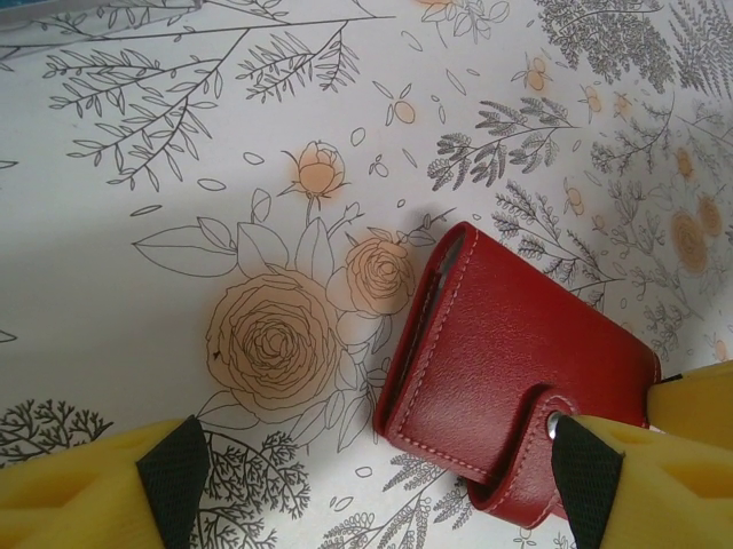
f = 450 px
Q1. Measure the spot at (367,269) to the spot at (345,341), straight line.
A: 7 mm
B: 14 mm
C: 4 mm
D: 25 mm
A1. D: 25 mm

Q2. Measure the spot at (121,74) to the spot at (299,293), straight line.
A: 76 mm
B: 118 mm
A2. A: 76 mm

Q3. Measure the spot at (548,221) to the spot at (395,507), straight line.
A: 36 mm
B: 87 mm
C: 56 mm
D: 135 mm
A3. D: 135 mm

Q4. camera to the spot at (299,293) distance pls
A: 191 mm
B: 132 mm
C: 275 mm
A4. B: 132 mm

